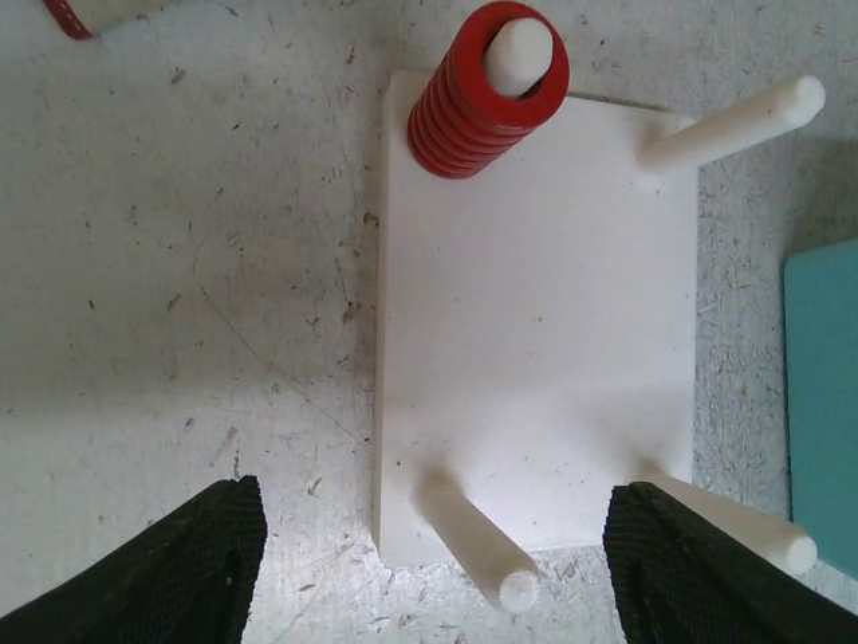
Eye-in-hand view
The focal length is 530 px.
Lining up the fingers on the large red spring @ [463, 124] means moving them 5 mm right and 61 mm up.
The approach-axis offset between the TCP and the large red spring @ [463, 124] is 66 mm.
